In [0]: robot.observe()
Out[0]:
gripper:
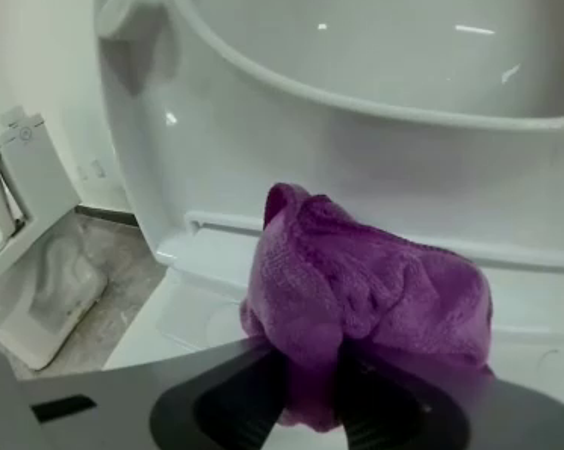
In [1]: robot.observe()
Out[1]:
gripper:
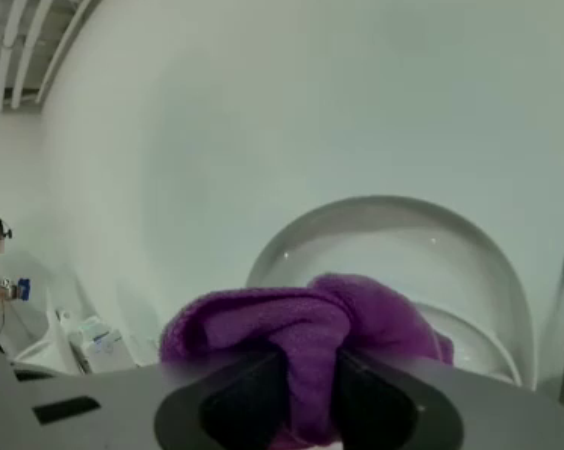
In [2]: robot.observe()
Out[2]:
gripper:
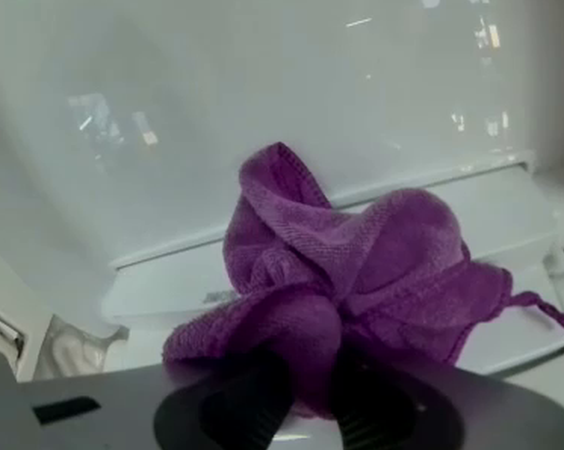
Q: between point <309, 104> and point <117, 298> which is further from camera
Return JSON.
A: {"value": "point <117, 298>"}
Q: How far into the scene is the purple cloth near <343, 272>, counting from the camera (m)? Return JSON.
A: {"value_m": 0.097}
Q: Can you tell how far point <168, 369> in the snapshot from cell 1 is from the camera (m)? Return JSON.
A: {"value_m": 0.066}
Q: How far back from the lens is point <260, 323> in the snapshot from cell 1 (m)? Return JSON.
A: {"value_m": 0.087}
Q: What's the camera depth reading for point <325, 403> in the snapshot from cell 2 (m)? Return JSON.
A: {"value_m": 0.093}
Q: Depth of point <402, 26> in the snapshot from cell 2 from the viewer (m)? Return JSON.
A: {"value_m": 0.064}
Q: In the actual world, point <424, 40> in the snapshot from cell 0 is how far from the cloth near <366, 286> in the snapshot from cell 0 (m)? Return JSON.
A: {"value_m": 0.143}
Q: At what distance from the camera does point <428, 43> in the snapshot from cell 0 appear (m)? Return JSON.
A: {"value_m": 0.095}
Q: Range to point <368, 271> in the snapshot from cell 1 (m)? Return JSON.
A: {"value_m": 0.249}
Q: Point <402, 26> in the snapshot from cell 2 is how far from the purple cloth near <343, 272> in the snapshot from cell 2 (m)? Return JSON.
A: {"value_m": 0.105}
